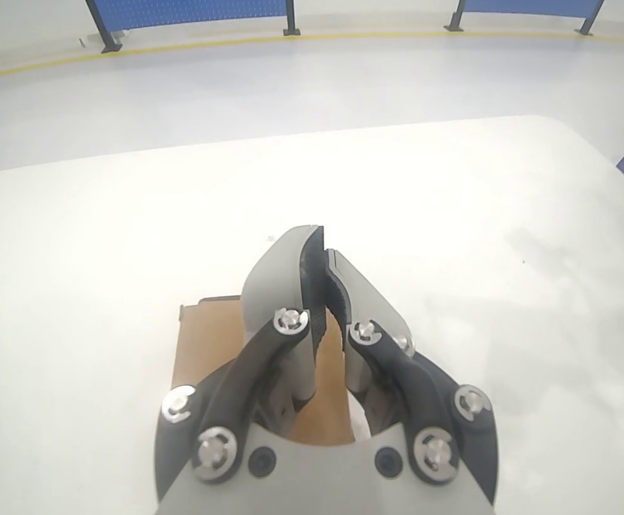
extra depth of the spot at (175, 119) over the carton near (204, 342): 1607 mm
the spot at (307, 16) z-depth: 2455 mm
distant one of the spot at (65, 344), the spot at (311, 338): The spot at (65, 344)
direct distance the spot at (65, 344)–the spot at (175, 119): 1858 mm
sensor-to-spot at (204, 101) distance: 1883 mm
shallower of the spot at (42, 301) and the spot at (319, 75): The spot at (42, 301)
